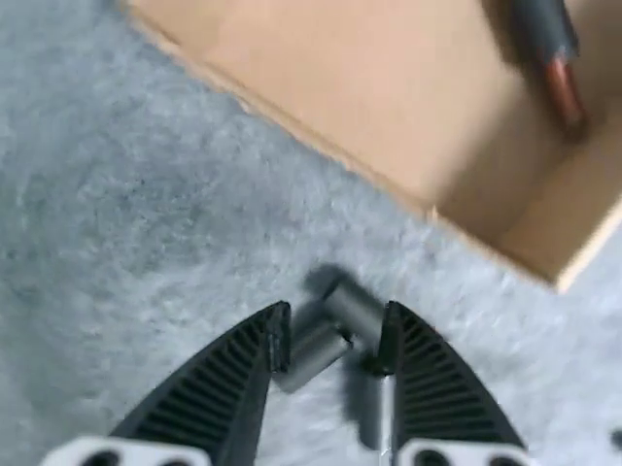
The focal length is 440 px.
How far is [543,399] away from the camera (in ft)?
0.60

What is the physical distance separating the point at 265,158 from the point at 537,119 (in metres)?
0.11

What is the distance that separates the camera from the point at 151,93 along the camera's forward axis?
17.8 centimetres

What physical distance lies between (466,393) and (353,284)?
3.36 inches

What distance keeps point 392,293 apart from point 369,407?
46 millimetres

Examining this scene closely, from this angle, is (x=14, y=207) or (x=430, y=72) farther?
(x=14, y=207)

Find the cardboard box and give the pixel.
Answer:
(369, 96)

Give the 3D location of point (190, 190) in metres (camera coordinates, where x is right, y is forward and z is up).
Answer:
(-0.055, 0.182, 0.018)

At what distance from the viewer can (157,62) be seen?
0.18 metres

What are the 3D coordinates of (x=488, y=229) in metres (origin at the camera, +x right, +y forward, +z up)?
(0.065, 0.173, 0.001)

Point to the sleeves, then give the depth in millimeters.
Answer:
[330,334], 171 millimeters

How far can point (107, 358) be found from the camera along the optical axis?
196 mm

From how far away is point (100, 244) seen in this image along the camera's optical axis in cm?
18.9

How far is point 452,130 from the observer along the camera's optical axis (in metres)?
0.17

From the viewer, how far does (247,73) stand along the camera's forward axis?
17.3 centimetres

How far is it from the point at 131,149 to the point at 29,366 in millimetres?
112

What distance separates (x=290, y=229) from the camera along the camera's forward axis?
181 mm

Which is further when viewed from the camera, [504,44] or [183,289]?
[183,289]
